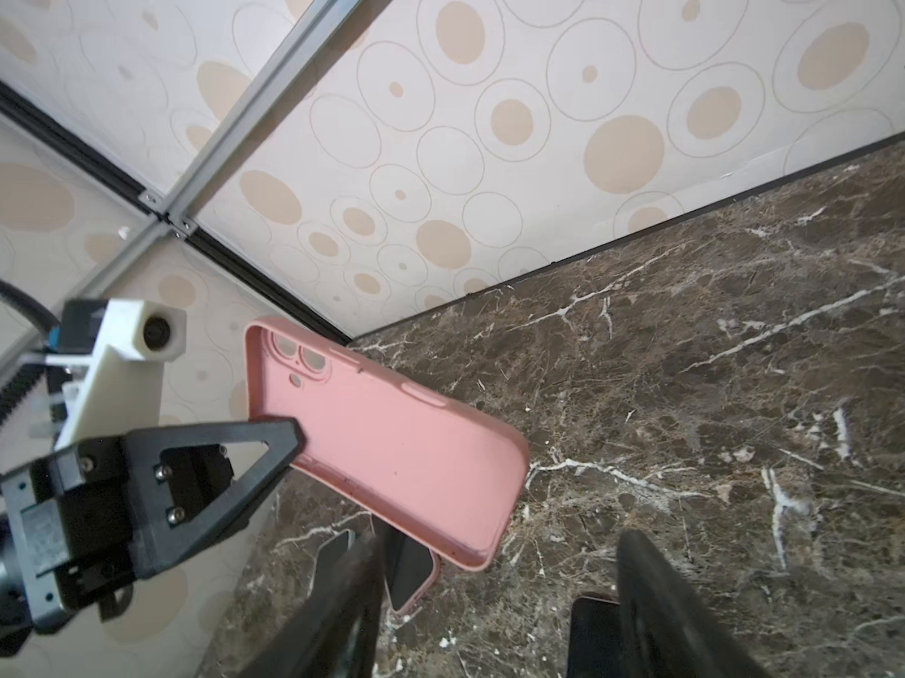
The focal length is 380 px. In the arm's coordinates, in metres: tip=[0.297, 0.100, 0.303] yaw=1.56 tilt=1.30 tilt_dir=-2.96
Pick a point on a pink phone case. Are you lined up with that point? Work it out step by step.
Pink phone case: at (401, 448)
Spot straight below the gripper: (728, 664)
Error right in the image ≈ -0.076 m
Error up in the image ≈ 0.062 m
Image right, in the arm's axes = (cos(yaw), sin(yaw)) = (cos(1.56), sin(1.56)) = (0.011, 1.000)
Image up, in the arm's axes = (-sin(yaw), cos(yaw)) = (-1.000, 0.011)
Move = error right × image right + error up × image up = -0.076 × (0.011, 1.000) + 0.062 × (-1.000, 0.011) = (-0.063, -0.075) m
Target = tip + move = (0.297, 0.100) + (-0.063, -0.075) = (0.234, 0.025) m
Length of the move = √((-0.063)² + (-0.075)²) = 0.098 m
Lined up (within 0.02 m)? 0.098 ≥ 0.02, so no
